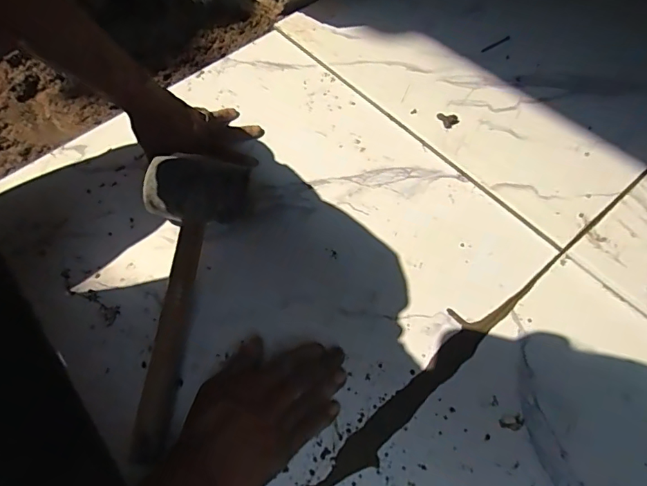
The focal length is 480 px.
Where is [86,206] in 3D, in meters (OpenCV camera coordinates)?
(-0.281, -0.043, 0.540)

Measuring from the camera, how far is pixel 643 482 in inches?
17.12

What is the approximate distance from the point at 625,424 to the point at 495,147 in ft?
1.030

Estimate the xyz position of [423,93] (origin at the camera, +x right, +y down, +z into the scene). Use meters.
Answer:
(0.131, -0.198, 0.630)

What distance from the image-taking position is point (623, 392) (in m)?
0.471

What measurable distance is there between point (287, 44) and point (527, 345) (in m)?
0.502

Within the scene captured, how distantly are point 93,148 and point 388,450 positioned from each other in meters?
0.485

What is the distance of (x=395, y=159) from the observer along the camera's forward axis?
588 mm

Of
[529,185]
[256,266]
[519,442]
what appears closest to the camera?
[519,442]

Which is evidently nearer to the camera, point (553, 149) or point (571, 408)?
point (571, 408)

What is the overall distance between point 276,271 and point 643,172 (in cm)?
43.9

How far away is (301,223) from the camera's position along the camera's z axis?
540 millimetres

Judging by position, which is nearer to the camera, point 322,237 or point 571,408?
point 571,408

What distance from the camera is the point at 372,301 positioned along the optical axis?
50.4 centimetres

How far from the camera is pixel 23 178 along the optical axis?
558 millimetres

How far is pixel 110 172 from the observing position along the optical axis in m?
0.563

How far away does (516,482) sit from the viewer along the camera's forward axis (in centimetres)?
43.0

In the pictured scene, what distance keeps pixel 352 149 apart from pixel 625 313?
0.332m

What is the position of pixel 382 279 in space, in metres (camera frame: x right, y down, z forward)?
(0.061, 0.037, 0.516)

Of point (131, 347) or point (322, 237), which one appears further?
point (322, 237)

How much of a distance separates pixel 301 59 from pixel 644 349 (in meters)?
0.526

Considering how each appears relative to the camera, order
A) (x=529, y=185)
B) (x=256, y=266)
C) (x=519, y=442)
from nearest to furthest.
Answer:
(x=519, y=442) → (x=256, y=266) → (x=529, y=185)

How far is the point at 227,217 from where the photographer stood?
1.698 feet
